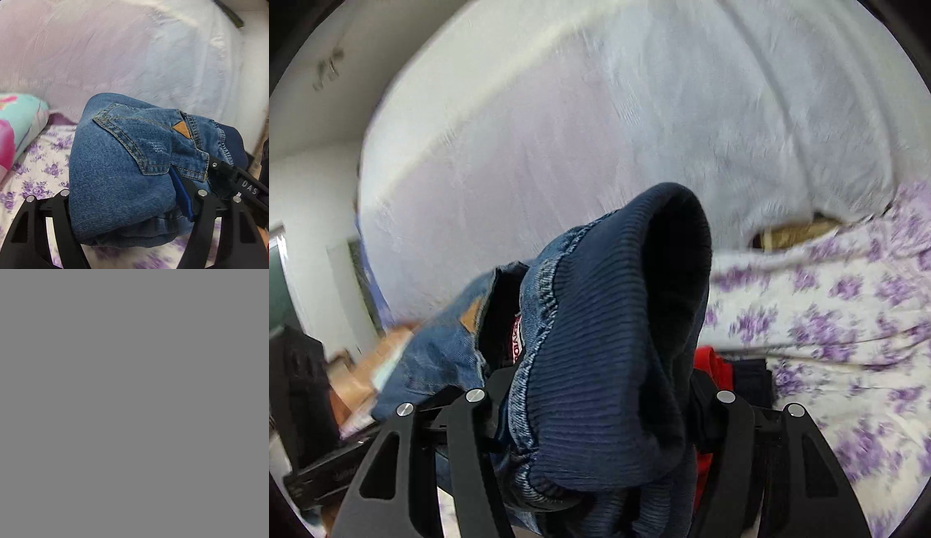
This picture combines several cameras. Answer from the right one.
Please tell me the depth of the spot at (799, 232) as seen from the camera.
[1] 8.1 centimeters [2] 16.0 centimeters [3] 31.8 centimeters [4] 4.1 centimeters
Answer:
[3] 31.8 centimeters
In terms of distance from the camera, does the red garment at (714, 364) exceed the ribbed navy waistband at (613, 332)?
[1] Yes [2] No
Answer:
[1] Yes
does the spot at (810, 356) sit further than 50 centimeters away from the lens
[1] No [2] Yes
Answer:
[1] No
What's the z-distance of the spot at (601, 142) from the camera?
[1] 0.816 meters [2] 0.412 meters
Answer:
[2] 0.412 meters
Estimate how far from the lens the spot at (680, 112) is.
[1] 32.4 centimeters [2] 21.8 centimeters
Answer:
[1] 32.4 centimeters
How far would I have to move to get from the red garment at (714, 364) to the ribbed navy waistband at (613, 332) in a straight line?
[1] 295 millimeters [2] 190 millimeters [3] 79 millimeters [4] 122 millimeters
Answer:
[2] 190 millimeters
